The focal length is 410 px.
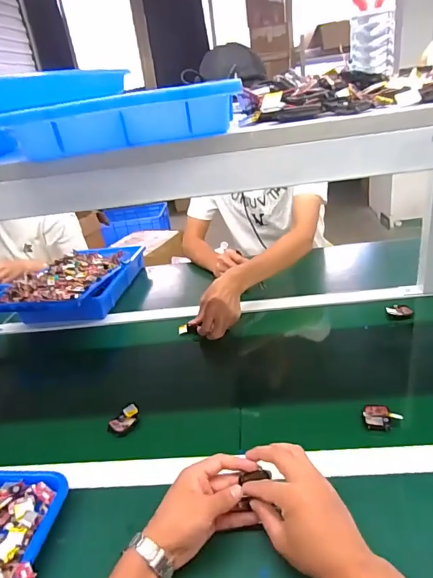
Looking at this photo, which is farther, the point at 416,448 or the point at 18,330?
the point at 18,330

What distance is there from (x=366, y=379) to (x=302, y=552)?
0.939 m

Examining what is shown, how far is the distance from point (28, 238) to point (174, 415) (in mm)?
892

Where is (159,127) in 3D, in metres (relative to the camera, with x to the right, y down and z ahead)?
(-0.052, -0.148, 0.373)

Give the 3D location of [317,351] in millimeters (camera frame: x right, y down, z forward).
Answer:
(324, 201, 1314)

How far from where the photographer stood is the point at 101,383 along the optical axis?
122.7 cm

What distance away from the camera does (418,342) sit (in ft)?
3.045

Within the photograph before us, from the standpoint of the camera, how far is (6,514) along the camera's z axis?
19.56 inches

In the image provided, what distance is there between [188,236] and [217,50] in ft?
1.564

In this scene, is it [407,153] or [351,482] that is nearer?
[407,153]

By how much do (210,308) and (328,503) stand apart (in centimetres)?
46.1

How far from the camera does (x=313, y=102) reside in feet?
1.272

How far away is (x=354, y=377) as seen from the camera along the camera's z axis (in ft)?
4.121

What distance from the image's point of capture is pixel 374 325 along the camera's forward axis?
1178 millimetres

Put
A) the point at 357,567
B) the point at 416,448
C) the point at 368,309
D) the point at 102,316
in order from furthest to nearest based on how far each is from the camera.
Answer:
the point at 368,309 > the point at 102,316 > the point at 416,448 > the point at 357,567

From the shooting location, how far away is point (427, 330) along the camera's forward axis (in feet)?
2.957

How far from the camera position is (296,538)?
37.8 centimetres

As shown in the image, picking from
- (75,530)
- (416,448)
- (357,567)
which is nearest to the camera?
(357,567)

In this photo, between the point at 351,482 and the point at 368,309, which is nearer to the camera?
the point at 351,482

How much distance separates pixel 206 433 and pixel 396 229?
250.1cm

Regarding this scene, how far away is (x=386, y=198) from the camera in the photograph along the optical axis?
269.1 cm

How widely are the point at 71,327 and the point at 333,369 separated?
800mm

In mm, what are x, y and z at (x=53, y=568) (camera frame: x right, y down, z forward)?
(-181, 310, 453)
